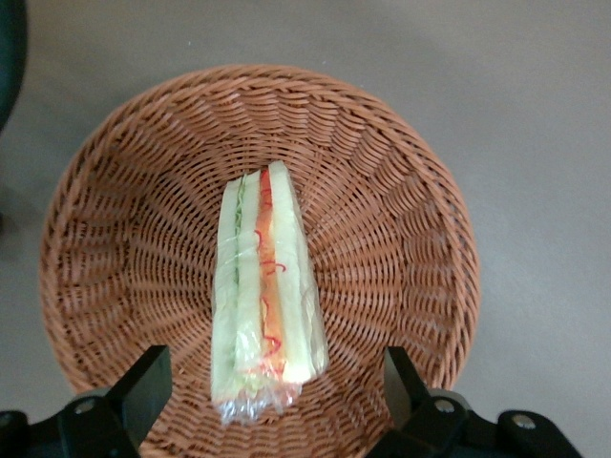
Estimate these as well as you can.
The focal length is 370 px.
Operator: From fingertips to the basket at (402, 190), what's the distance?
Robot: 14.5 centimetres
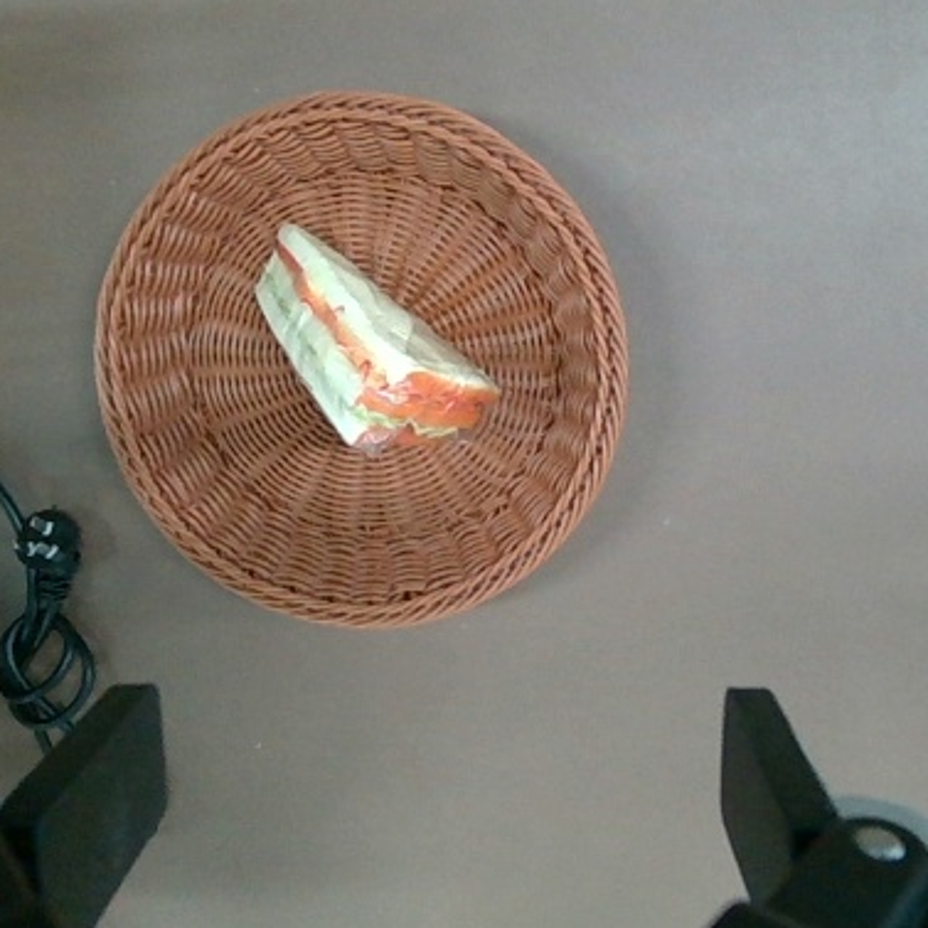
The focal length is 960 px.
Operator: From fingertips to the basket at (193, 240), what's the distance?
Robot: 43.3 centimetres
